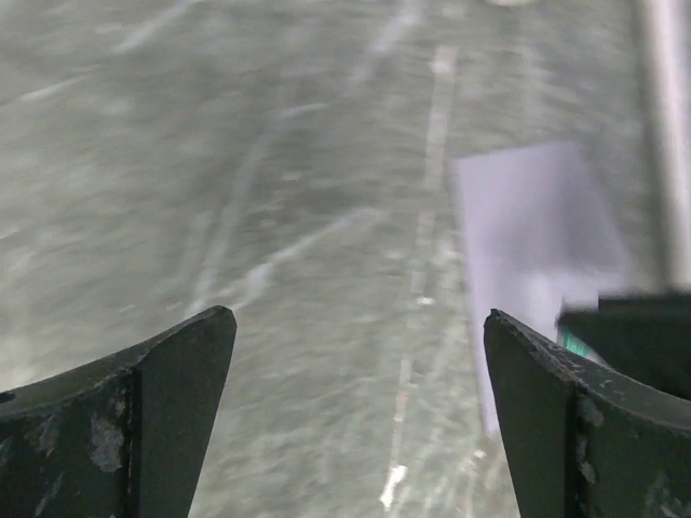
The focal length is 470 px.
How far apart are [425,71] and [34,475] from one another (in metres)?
0.30

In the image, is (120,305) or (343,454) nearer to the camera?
(120,305)

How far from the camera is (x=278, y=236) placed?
273 mm

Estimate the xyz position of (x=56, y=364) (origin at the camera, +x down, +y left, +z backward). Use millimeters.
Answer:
(50, 137, -229)

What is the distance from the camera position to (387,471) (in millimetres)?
325

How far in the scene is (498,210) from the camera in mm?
350

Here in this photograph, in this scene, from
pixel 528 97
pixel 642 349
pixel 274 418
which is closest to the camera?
pixel 642 349

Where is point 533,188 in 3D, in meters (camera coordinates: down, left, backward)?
(-0.057, -0.152, -0.365)

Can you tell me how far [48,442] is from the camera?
69mm

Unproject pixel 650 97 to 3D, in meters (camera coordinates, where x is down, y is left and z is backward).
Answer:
(-0.154, -0.291, -0.423)

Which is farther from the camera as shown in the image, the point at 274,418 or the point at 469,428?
the point at 469,428

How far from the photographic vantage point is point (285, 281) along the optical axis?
27.7 centimetres

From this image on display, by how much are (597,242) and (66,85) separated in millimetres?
412

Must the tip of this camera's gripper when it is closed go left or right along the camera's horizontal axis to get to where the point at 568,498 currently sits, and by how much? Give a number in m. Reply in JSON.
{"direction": "right", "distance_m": 0.037}

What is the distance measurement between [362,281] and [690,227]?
364 mm

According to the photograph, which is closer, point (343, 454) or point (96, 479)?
point (96, 479)

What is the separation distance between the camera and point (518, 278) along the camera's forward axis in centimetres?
36.6

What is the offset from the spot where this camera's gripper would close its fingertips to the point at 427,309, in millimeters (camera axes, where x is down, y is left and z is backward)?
(17, -54, -178)

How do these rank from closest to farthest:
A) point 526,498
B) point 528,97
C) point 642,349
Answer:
point 526,498
point 642,349
point 528,97

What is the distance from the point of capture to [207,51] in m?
0.25

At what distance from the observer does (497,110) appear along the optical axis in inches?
13.42

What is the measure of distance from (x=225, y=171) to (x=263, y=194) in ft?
0.08

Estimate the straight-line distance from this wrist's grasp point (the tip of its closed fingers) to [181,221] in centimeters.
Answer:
13.8

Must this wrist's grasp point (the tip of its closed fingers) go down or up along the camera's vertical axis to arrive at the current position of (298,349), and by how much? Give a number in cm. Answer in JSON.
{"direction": "down", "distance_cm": 3.6}

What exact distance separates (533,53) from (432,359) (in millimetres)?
249

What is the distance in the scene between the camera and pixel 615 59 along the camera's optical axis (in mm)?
400

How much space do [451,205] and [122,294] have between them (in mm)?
215
